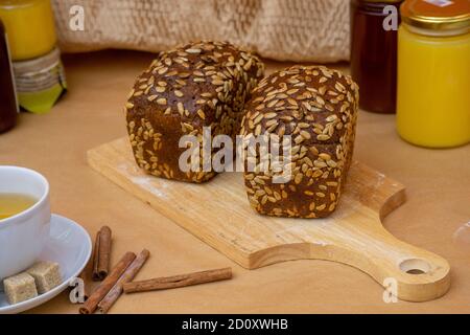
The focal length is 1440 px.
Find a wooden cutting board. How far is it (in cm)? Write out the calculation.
Position in the image: (288, 236)
Edges: (88, 160), (448, 264)
Span in the image = √((448 - 88)² + (264 - 160)²) = 375 px
True span ≈ 29.0 cm
Depth = focal length × true span / span in the image = 1440 × 29.0 / 375 = 111.4 cm
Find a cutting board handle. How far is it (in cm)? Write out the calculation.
Position in the image: (391, 263)
Edges: (312, 243), (449, 284)
Span in the image = √((449 - 312)² + (284 - 243)²) = 143 px
True span ≈ 10.6 cm
Depth = focal length × true span / span in the image = 1440 × 10.6 / 143 = 106.7 cm
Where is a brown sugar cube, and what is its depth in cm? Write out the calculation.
Position in the image: (45, 275)
Edges: (34, 264), (55, 286)
Span in the image = √((55 - 34)² + (286 - 264)²) = 30 px
True span ≈ 2.2 cm
Depth = focal length × true span / span in the image = 1440 × 2.2 / 30 = 105.6 cm
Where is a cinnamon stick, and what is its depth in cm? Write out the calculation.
Position in the image: (178, 281)
Edges: (123, 288), (231, 272)
Span in the image = √((231 - 123)² + (288 - 272)²) = 109 px
True span ≈ 8.1 cm
Depth = focal length × true span / span in the image = 1440 × 8.1 / 109 = 107.0 cm
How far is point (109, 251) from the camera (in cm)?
111.5
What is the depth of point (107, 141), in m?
1.299
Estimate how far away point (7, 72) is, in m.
1.297
